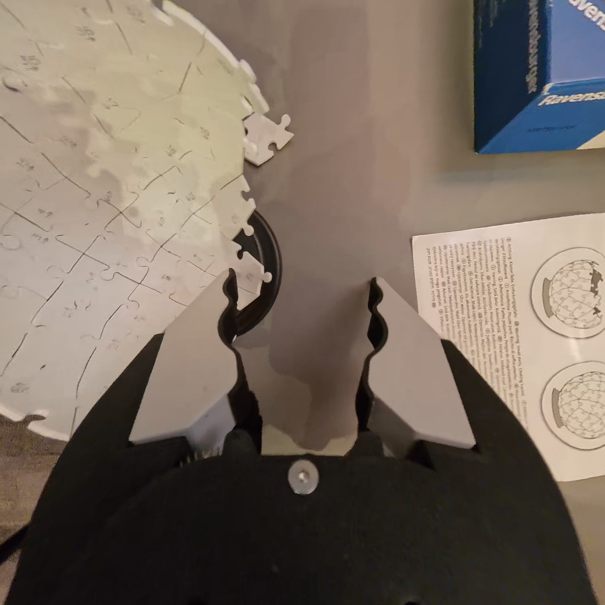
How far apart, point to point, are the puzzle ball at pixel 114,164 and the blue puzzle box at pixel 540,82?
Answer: About 181 mm.
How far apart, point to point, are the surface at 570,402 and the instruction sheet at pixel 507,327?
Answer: About 56 mm.
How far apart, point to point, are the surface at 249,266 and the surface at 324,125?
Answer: About 95 mm.
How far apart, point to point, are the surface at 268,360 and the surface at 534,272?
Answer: About 163 mm.
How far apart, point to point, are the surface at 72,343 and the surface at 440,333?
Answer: About 184 mm.
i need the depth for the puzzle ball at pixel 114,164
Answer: Estimated at 114 mm.
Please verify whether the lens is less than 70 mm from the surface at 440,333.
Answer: nope
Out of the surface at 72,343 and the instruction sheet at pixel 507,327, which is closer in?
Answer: It looks like the surface at 72,343 is nearer.
